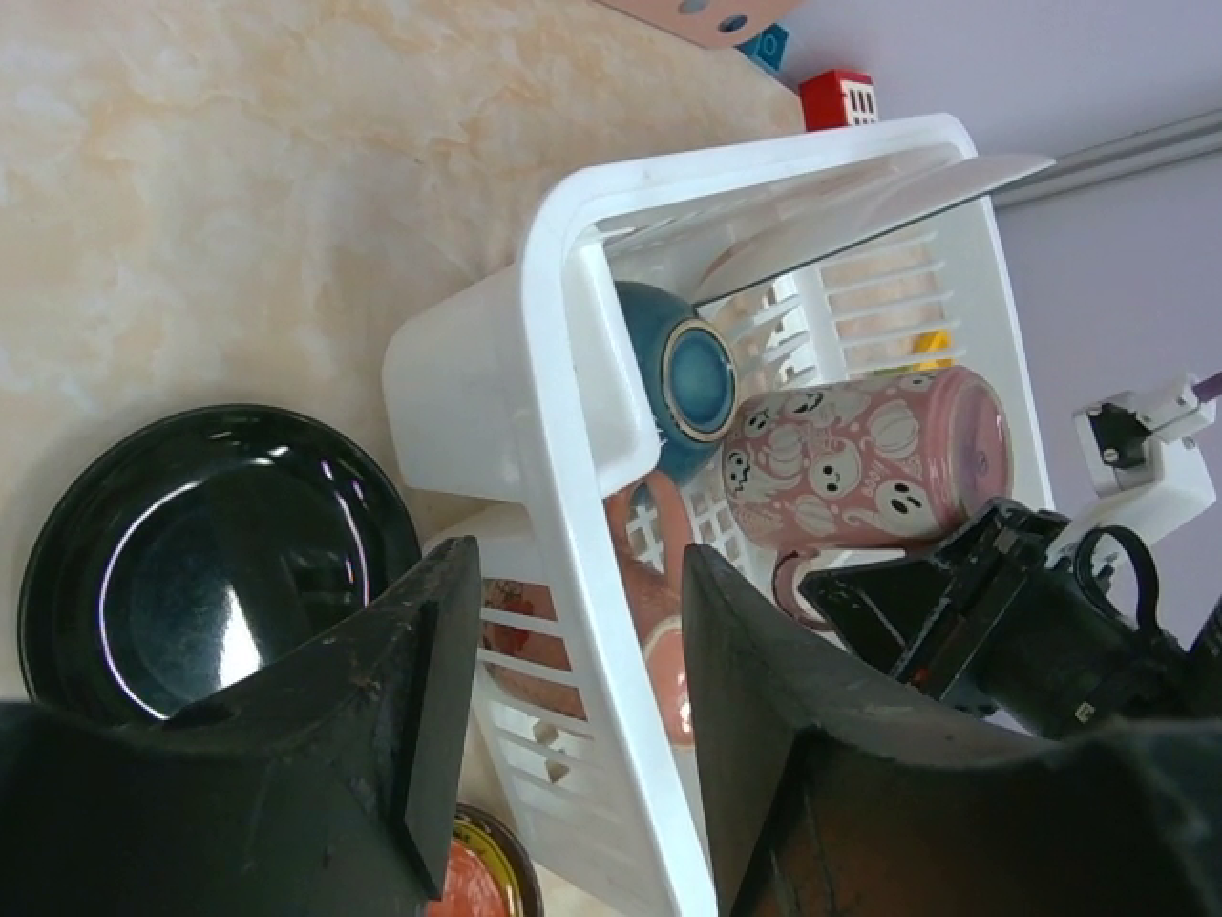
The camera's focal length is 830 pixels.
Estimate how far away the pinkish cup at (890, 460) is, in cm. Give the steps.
Physical size ~ 13.3 cm
Edge pixels: (747, 534), (999, 405)
Size in the image = sqrt((999 - 747)**2 + (534 - 405)**2) = 283 px
Depth = focal length * physical size / size in the image = 830 * 13.3 / 283 = 39.0 cm
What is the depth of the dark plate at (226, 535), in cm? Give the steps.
Physical size ~ 13.6 cm
Edge pixels: (19, 651), (365, 456)
Size in the image = sqrt((365 - 19)**2 + (651 - 456)**2) = 397 px
Depth = focal length * physical size / size in the image = 830 * 13.6 / 397 = 28.4 cm
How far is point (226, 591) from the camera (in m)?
0.312
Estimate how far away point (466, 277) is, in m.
0.411
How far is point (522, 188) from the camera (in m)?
0.441
